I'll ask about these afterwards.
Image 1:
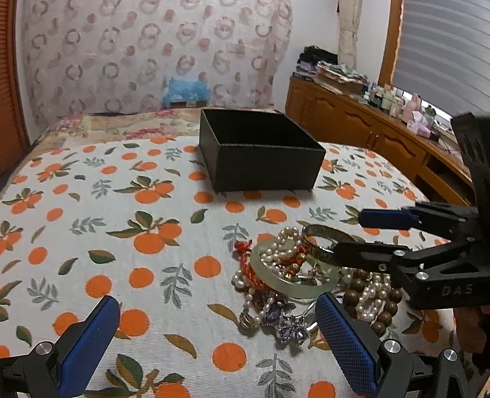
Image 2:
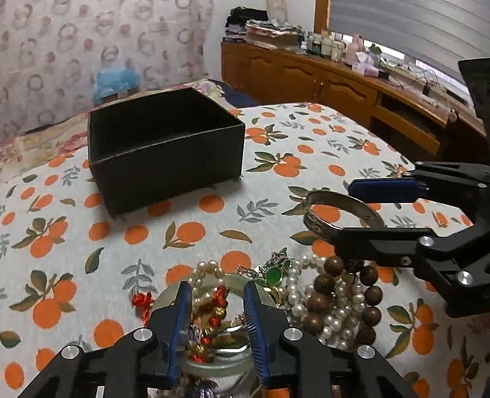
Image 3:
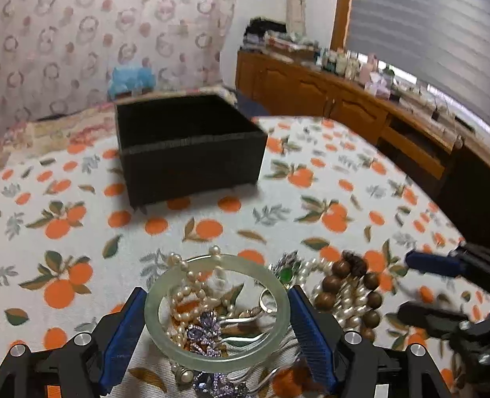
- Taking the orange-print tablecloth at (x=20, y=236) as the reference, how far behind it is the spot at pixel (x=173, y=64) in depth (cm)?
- Roughly 163.0 cm.
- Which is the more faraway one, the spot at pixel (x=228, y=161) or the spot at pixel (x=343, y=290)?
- The spot at pixel (x=228, y=161).
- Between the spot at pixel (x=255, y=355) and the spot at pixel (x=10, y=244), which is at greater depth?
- The spot at pixel (x=10, y=244).
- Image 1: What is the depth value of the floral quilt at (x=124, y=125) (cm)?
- Roughly 115.4 cm.
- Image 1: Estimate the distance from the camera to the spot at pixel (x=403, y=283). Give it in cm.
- Roughly 10.7 cm.
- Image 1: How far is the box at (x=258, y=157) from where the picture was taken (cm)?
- Roughly 25.1 cm.
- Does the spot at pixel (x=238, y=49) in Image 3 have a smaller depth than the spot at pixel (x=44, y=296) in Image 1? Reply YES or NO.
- NO.
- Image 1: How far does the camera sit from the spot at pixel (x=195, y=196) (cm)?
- Roughly 25.4 cm.
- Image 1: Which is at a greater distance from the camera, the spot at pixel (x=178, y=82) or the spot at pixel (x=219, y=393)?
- The spot at pixel (x=178, y=82).
